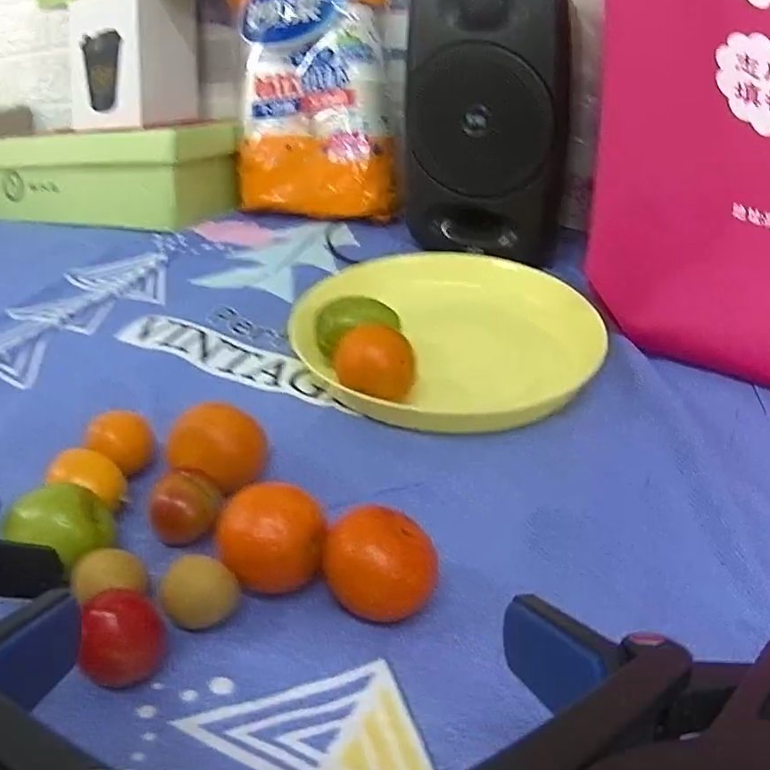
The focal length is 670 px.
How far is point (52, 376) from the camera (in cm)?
38.4
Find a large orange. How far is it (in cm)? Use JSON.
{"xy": [269, 525], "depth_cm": 22.7}
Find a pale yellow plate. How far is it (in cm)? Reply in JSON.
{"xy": [507, 344], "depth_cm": 38.2}
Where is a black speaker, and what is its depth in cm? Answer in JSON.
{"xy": [487, 50], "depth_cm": 40.2}
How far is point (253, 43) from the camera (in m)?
0.53
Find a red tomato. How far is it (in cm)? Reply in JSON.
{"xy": [120, 646], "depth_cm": 19.0}
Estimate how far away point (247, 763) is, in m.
0.17
